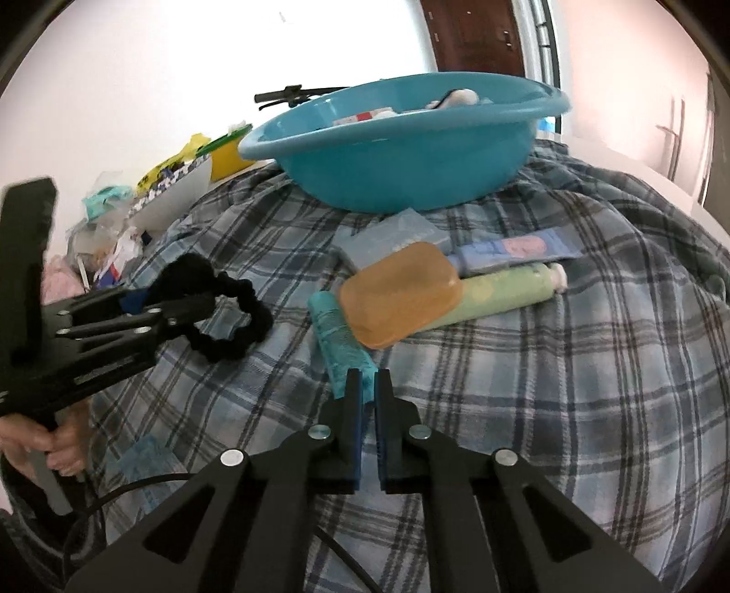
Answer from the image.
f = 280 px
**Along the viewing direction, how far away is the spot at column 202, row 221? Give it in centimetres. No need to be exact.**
Maybe 33 cm.

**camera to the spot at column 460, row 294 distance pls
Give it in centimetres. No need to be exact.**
Estimated at 13 cm.

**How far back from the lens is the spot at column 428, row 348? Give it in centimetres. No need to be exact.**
15 cm or so.

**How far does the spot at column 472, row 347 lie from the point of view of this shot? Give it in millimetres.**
I'd say 139 mm.

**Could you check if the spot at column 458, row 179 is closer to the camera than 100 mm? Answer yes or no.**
no

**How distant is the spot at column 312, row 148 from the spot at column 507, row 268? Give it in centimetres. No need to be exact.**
Around 13 cm.

